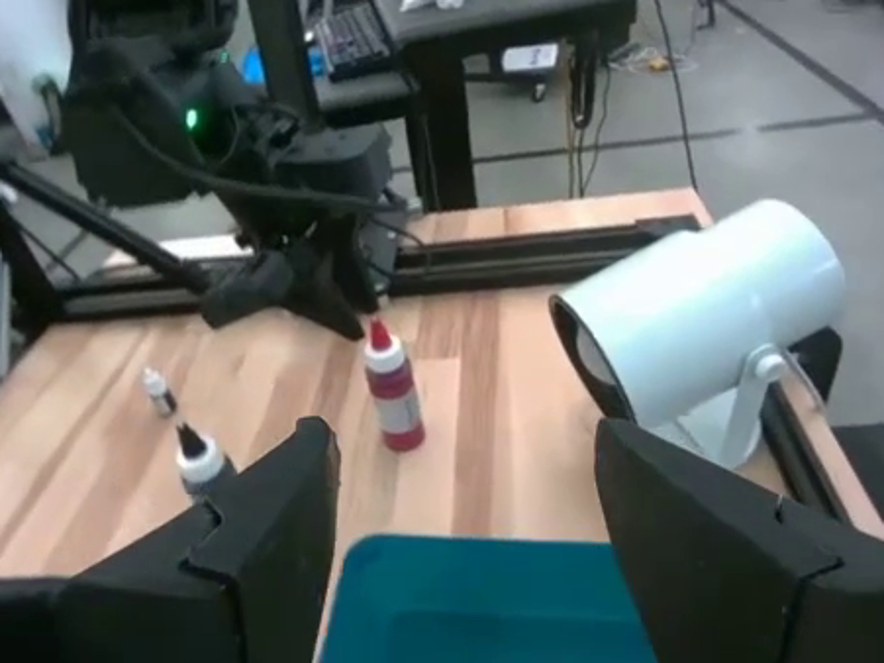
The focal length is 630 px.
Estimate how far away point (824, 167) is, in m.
2.467
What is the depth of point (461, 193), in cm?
120.2
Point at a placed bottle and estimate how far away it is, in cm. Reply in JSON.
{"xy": [391, 377], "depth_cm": 46.2}
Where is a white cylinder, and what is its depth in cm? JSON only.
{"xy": [726, 291], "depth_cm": 36.8}
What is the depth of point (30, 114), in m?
3.804
